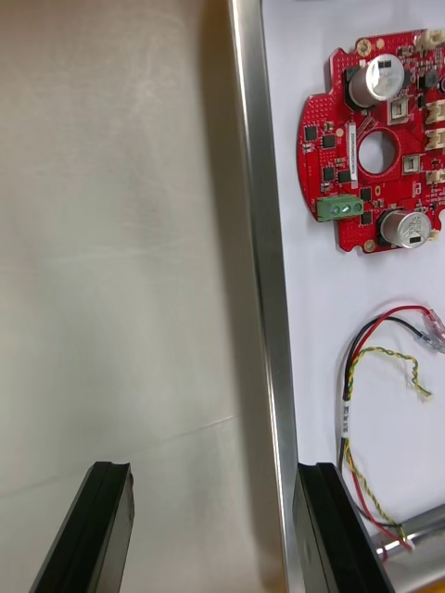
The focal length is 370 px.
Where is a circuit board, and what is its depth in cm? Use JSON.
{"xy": [331, 134], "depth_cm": 16.1}
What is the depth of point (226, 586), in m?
0.21
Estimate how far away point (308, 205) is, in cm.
16.8
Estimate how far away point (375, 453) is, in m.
0.22
